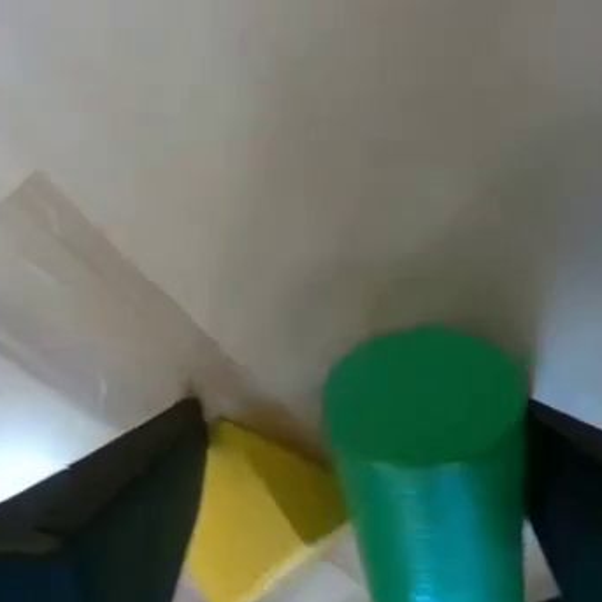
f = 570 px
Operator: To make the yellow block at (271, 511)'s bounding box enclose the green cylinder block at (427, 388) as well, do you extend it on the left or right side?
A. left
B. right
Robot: B. right
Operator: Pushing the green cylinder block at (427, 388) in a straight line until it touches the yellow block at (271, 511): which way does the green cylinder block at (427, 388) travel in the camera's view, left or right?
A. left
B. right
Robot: A. left
